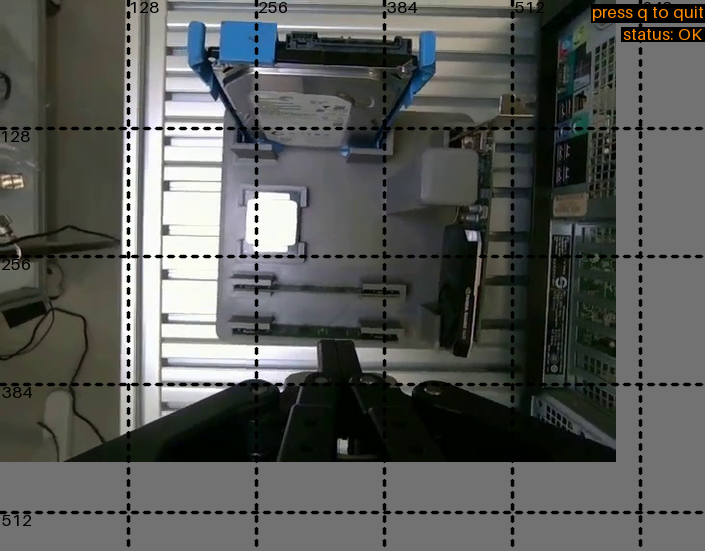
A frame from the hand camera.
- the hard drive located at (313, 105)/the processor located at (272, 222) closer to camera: hard drive
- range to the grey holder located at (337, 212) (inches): 12.9
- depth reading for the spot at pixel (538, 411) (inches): 12.8
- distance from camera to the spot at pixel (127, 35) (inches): 13.2
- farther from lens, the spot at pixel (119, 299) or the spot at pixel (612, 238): spot at pixel (119, 299)
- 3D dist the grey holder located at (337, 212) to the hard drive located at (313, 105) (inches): 4.7
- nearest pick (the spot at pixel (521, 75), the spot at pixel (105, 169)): spot at pixel (521, 75)
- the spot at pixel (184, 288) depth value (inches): 13.3
